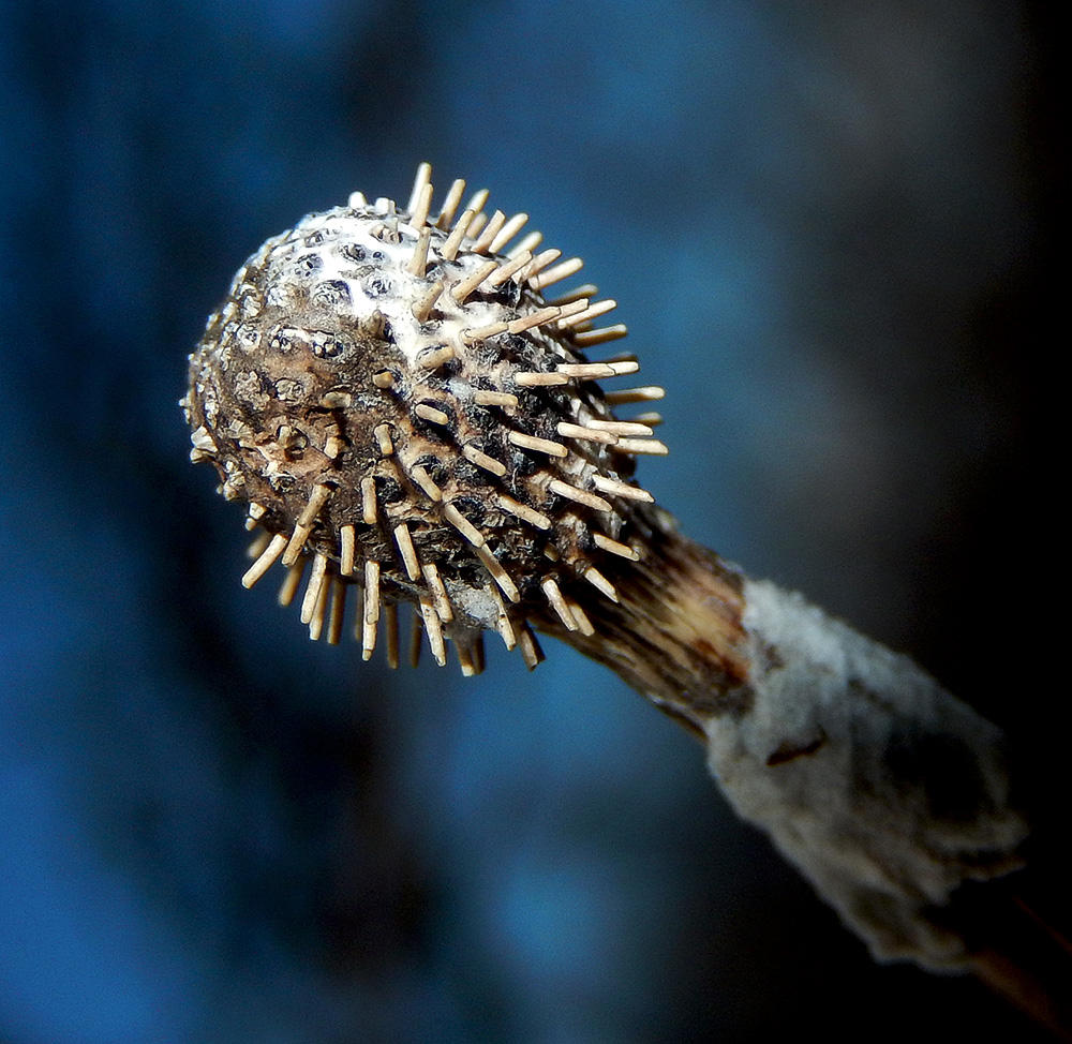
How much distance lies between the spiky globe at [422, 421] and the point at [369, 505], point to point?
0.1 inches.
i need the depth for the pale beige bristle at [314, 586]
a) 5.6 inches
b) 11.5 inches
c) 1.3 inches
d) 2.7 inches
c)
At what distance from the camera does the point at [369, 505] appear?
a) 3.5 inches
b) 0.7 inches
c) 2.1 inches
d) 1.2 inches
d)
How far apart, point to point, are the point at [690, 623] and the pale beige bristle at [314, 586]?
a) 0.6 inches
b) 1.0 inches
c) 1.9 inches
a)
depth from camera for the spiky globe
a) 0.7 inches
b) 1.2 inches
b)
